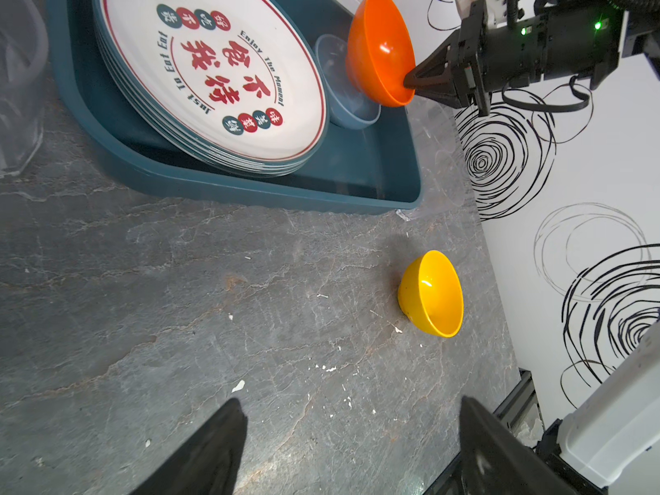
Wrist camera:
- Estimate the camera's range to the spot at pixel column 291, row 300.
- Approximately 28.9 cm.
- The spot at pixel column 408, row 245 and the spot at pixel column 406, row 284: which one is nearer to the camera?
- The spot at pixel column 406, row 284.
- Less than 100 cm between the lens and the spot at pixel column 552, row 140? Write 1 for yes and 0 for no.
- 1
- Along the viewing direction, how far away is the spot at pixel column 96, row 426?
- Approximately 18.4 cm.
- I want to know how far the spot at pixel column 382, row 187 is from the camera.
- Approximately 41.3 cm.
